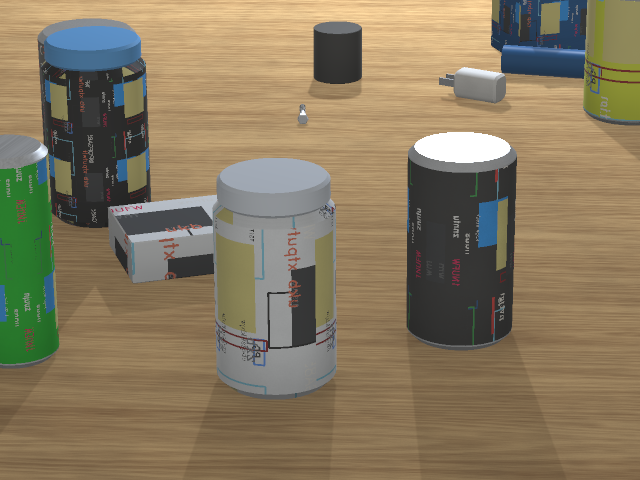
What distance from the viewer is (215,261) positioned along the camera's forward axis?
118.8 centimetres

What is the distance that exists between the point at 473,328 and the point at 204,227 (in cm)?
22.3

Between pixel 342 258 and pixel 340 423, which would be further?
pixel 342 258

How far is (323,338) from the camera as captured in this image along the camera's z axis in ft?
3.912

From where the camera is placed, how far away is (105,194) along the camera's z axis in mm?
1449

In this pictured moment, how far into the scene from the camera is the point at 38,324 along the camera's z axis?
1.234 metres

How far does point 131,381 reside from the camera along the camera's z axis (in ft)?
4.012

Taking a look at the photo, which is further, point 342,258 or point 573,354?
point 342,258

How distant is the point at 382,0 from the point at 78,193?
2.241 feet

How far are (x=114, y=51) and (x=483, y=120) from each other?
1.274 ft

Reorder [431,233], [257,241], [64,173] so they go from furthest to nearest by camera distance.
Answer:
[64,173] → [431,233] → [257,241]

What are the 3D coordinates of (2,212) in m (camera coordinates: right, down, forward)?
(-0.186, -0.016, 1.200)

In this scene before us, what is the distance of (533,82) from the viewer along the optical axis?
1.790 m

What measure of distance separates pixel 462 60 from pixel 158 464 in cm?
81.5

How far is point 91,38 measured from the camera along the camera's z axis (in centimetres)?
144.4

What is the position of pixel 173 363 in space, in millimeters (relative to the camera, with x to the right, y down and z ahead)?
(-89, 75, 1247)

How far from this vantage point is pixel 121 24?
1560mm
